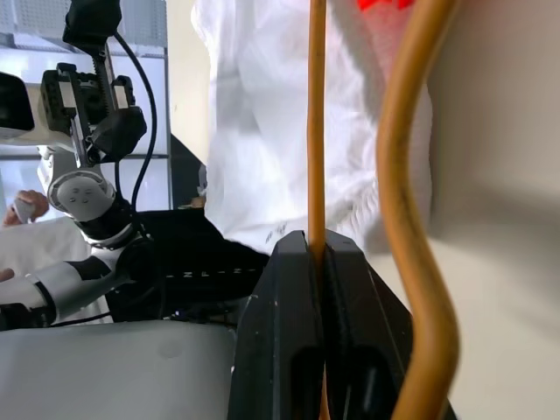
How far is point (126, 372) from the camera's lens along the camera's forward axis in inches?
10.99

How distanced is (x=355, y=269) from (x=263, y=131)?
0.190 metres

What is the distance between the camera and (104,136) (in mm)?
233

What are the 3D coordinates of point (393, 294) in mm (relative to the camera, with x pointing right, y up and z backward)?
(22, -17, -66)

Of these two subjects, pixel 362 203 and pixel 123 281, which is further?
pixel 123 281

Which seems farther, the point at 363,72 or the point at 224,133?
the point at 224,133

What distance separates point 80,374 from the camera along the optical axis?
27.9cm

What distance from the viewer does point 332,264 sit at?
7.2 centimetres

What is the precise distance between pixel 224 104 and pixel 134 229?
22.9cm

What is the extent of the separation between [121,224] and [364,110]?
365mm

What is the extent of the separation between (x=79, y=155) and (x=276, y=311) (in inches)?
10.32

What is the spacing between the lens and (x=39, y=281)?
0.384m

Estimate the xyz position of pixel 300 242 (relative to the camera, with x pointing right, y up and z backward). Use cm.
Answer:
(0.5, -0.8, -8.1)

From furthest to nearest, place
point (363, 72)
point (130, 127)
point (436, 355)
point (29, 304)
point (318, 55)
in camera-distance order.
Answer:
point (29, 304), point (130, 127), point (363, 72), point (318, 55), point (436, 355)

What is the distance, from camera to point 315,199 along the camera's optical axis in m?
0.080

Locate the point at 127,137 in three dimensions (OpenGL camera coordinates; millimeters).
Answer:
(-105, 50, -237)

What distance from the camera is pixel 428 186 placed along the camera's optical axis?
0.132m

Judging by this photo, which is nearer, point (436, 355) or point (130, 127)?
point (436, 355)

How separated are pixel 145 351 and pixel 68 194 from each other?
17.6 centimetres

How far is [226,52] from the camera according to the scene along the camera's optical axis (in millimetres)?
272

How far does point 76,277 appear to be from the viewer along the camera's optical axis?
1.319ft

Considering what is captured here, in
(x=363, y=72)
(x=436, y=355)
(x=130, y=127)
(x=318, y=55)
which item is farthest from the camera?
(x=130, y=127)

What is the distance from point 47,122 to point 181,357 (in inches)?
8.76
